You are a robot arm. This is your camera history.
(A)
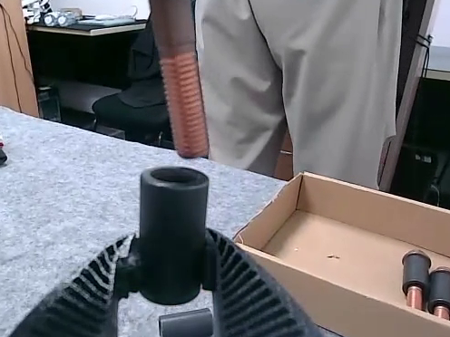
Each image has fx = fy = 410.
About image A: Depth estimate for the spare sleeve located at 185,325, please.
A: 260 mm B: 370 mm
A
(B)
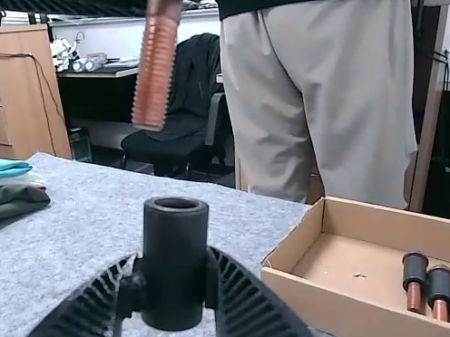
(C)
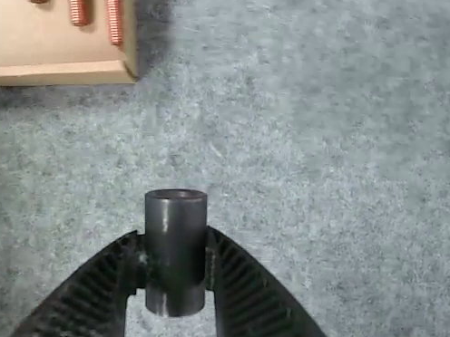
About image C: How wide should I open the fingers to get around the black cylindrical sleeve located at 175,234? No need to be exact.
19 mm
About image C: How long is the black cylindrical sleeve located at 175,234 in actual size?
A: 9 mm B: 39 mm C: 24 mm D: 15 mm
B
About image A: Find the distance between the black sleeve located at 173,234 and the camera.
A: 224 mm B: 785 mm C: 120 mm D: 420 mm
C
